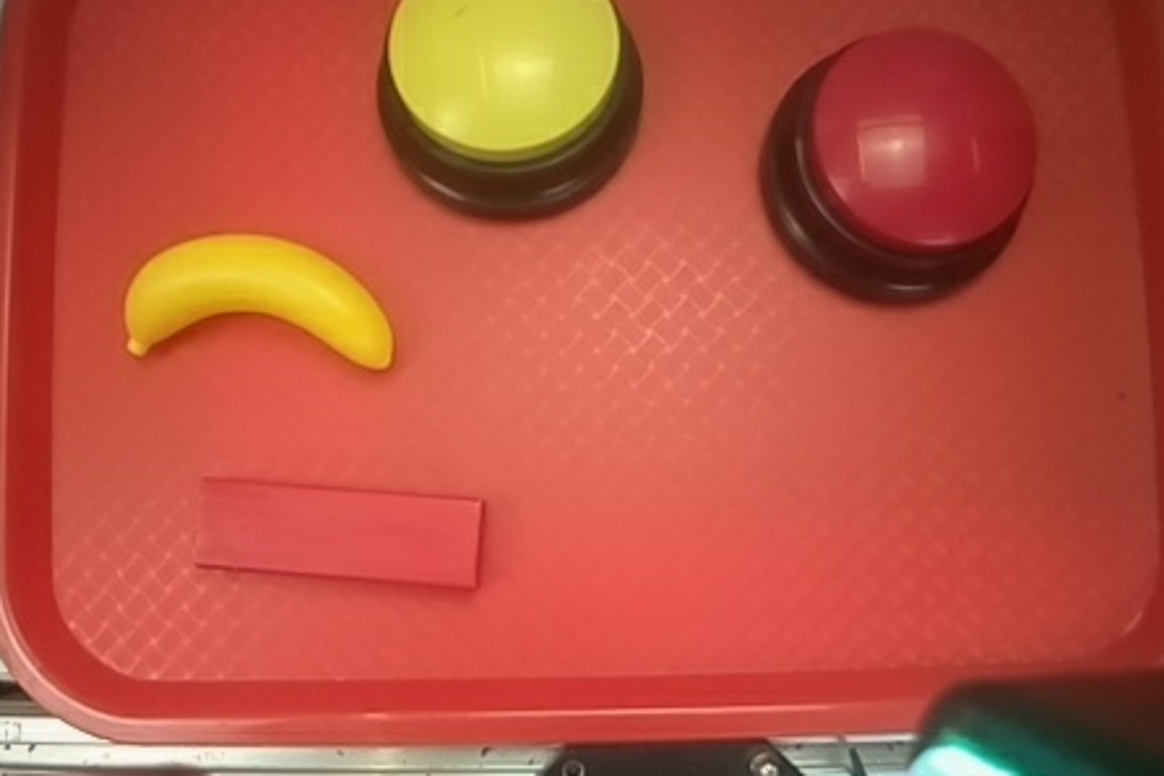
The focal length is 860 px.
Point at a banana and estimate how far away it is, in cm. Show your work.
Position in the image: (259, 292)
Opposite edges: (127, 290), (382, 307)
Size in pixels = sqrt((382 - 127)^2 + (307 - 290)^2) = 256 px
True size ≈ 8.1 cm
Distance = focal length * true size / size in pixels = 860 * 8.1 / 256 = 27.2 cm
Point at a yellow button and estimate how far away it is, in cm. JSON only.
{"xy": [509, 53], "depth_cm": 24.3}
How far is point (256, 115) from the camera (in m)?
0.28
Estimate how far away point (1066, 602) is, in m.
0.28
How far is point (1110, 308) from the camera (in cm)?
27.9
